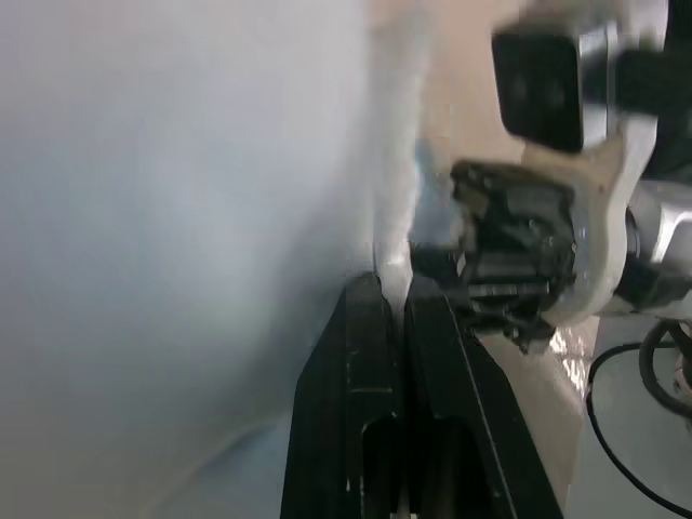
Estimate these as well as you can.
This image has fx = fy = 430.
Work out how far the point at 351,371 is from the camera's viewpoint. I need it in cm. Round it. 6 cm
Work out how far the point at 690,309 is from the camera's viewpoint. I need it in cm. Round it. 17 cm
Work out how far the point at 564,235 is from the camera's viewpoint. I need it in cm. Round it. 15 cm
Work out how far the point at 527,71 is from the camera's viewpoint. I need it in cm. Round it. 13 cm
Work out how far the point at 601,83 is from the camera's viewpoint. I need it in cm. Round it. 12 cm
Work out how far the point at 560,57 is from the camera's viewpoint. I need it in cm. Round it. 12 cm
